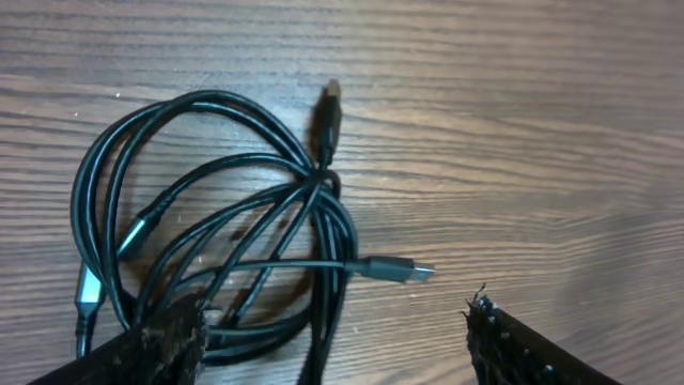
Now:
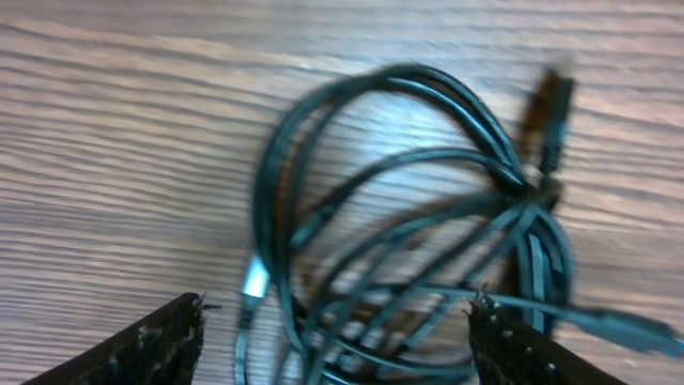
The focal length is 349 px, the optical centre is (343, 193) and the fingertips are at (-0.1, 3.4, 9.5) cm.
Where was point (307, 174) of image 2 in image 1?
[130, 187]
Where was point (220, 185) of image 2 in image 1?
[43, 207]
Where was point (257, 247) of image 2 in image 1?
[86, 257]
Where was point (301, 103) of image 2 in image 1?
[117, 126]
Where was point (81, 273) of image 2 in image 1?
out of view
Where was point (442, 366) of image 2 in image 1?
[277, 322]
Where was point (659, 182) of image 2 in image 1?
[413, 164]
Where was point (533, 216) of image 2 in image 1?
[319, 197]
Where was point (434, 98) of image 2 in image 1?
[235, 116]
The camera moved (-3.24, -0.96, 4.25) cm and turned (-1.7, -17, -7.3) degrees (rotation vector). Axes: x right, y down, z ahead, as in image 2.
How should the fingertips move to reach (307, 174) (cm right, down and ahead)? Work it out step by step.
Match in image 1: (130, 187)
Lens distortion: small
Corrected for the turn = (130, 187) rotated by (1.7, 17, 7.3) degrees = (256, 160)
Disparity in x = 256 - 307 = -51 px
Pixels from centre = 256 - 343 = -87 px
Depth = (focal length * move right - pixels from centre * move ahead) / disparity = (349 * (-3.24) - (-87) * 4.25) / (-51) = (-1130.76 - (-369.75)) / (-51) = -761.01 / (-51) = 14.9 cm
Right of the camera = (x - centre x) * depth / focal length = (307 - 343) * 14.9 / 349 = -1.5 cm
Down from the camera = (y - centre y) * depth / focal length = (174 - 193) * 14.9 / 349 = -0.8 cm
From the fingertips = (right, down, depth) - fingertips = (-1.5, -0.8, 14.9) - (-0.1, 3.4, 9.5) = (-1.4, -4.2, 5.4) cm
If I closed now, would that point be between the fingertips? no
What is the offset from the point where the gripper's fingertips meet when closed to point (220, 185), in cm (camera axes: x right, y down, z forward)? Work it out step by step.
Match in image 1: (43, 207)
Lens distortion: small, but the point shifts too little to triangulate reliably
Depth ~ 14.4 cm
Right of the camera = (x - centre x) * depth / focal length = (220 - 343) * 14.4 / 349 = -5.1 cm
Down from the camera = (y - centre y) * depth / focal length = (185 - 193) * 14.4 / 349 = -0.3 cm
From the fingertips = (right, down, depth) - fingertips = (-5.1, -0.3, 14.4) - (-0.1, 3.4, 9.5) = (-5.0, -3.7, 4.9) cm
If I closed now, would that point be between the fingertips? no
